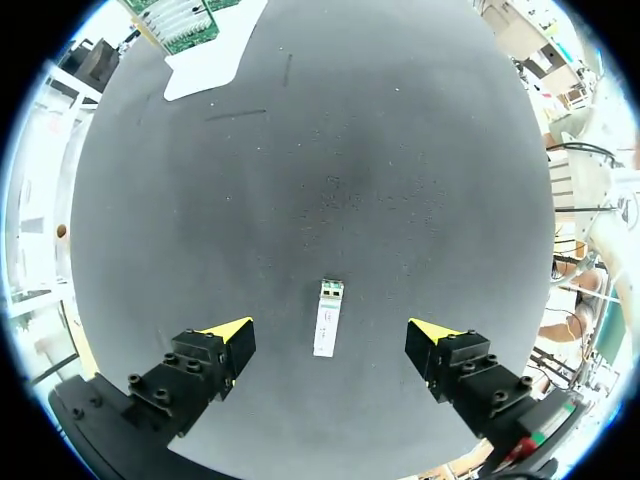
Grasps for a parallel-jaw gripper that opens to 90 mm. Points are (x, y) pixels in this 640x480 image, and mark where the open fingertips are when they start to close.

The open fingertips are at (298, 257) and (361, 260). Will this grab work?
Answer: No

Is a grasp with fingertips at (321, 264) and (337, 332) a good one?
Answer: No

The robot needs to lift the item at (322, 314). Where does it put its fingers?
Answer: [[300, 317], [353, 322]]

